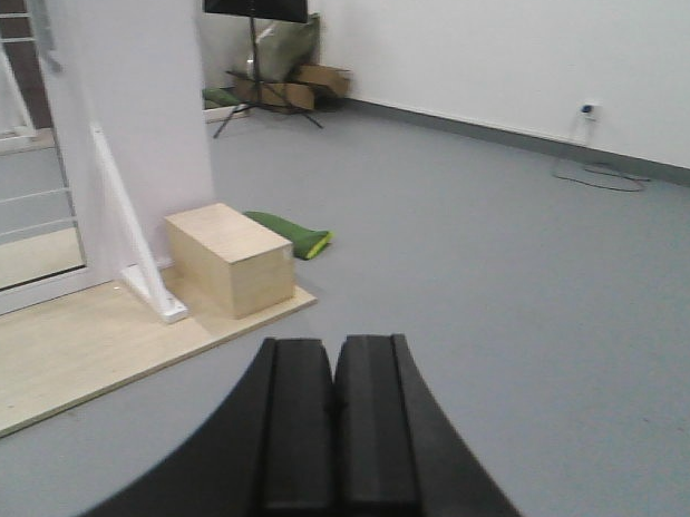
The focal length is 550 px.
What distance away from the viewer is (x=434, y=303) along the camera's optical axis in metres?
1.918

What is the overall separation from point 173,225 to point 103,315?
385mm

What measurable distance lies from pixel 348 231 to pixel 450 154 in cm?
145.1

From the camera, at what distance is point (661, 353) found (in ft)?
5.546

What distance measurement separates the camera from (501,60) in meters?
3.665

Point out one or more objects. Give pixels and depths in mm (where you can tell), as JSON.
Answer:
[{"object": "glass door", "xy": [27, 221]}, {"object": "wooden platform", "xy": [89, 349], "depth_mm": 1607}]

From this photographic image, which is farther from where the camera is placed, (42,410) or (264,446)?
(42,410)

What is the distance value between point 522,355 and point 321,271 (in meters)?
0.801

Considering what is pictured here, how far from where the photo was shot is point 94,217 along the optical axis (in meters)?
1.848

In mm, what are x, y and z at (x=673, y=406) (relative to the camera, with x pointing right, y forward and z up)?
(857, 1483, -384)

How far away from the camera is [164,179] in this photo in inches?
77.54

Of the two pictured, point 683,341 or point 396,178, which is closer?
point 683,341

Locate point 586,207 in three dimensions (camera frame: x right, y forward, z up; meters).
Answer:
(1.199, 2.769, 0.252)

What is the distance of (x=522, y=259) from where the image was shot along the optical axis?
7.339ft

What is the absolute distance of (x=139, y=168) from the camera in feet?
6.235

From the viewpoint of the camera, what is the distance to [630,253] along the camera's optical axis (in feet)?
7.560

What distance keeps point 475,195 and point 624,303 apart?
1111 millimetres

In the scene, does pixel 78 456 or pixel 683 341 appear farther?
pixel 683 341
